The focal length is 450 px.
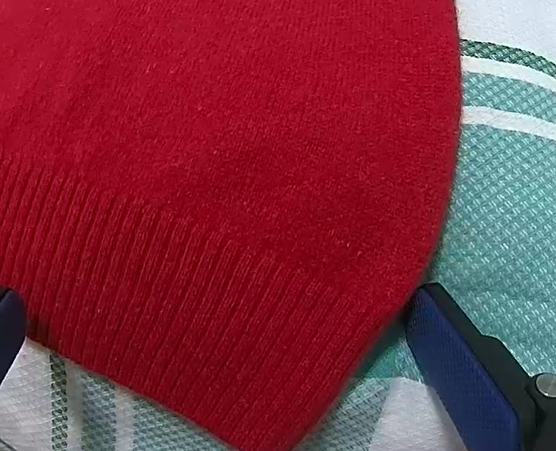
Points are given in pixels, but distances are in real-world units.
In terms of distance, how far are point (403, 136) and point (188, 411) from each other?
0.283 feet

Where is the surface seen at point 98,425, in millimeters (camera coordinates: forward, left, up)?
(118, 50, -62)

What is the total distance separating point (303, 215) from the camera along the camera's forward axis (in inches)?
4.22

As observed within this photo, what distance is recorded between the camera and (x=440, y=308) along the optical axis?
9.5cm

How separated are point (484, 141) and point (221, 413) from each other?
3.71 inches

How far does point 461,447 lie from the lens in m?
0.096

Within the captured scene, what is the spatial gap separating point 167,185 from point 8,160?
2.12 inches

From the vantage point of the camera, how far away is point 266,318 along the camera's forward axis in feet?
0.338

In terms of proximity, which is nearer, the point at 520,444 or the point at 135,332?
the point at 520,444

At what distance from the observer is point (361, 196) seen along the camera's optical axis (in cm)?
10.7

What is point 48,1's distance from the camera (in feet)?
0.471

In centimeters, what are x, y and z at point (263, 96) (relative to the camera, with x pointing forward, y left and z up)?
(11.8, 0.4, 3.5)

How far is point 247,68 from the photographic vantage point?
4.80 inches

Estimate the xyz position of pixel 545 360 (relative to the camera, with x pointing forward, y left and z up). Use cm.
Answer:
(9.4, -6.6, -3.5)

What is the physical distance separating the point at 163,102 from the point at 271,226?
48mm

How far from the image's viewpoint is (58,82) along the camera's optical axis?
0.419ft

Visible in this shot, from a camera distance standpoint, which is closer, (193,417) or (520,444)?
(520,444)

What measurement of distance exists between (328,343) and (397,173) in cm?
4.3

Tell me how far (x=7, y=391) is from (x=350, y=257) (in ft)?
0.383

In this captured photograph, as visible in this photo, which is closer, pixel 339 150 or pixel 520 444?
pixel 520 444

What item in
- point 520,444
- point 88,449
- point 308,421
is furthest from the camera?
point 88,449

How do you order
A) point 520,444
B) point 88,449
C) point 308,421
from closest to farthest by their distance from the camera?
point 520,444
point 308,421
point 88,449

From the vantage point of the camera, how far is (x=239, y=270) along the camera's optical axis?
0.346 ft
